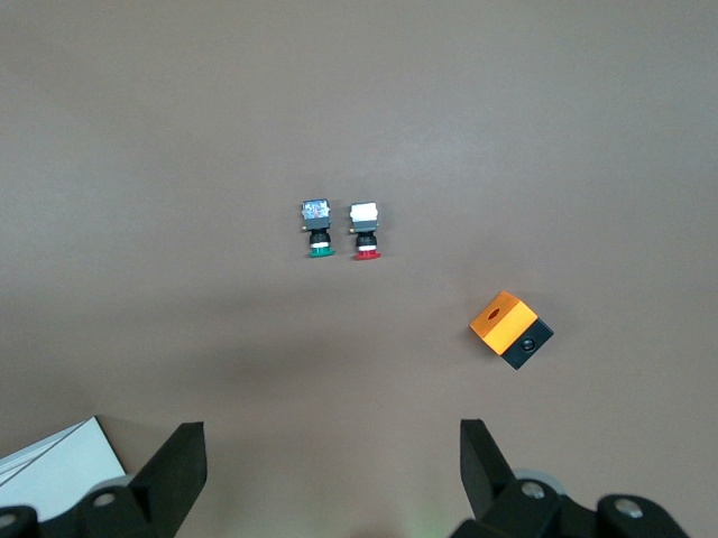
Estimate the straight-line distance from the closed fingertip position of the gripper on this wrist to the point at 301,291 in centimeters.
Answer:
48.3

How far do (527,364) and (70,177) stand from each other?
0.726m

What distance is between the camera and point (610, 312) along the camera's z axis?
641mm

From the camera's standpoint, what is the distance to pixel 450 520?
27.31 inches

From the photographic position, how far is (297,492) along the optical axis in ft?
2.253

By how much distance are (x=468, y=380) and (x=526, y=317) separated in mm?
151

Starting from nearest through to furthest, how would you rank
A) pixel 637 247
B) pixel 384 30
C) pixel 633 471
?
pixel 384 30
pixel 637 247
pixel 633 471

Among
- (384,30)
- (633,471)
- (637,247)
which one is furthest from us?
(633,471)

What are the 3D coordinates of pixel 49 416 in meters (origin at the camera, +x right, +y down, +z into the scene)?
(-0.483, 0.226, 0.666)

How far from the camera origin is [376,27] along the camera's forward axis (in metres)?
0.583

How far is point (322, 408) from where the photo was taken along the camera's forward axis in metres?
0.666

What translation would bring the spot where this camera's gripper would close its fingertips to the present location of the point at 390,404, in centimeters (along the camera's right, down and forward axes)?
(5.6, 14.5, 50.1)

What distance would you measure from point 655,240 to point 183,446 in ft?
2.276

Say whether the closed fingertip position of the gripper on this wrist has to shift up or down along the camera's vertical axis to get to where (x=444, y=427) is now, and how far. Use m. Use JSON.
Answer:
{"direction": "down", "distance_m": 0.183}

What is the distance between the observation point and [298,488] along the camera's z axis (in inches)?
26.99

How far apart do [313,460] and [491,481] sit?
2.047 feet

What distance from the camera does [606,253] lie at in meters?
0.628

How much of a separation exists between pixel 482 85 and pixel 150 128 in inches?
18.39

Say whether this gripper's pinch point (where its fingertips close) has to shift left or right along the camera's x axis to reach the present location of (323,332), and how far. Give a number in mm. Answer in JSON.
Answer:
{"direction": "left", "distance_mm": 46}

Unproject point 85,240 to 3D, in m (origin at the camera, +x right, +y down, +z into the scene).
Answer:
(-0.403, -0.044, 0.630)

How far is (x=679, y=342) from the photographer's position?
0.646 metres

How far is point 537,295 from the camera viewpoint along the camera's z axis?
2.094ft

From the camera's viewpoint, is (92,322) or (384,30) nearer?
(384,30)

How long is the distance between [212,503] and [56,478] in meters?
0.229

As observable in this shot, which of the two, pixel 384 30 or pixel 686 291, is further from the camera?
pixel 686 291

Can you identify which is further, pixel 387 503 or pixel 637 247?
pixel 387 503

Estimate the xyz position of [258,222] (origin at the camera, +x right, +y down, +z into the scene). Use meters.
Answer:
(-0.148, -0.070, 0.626)
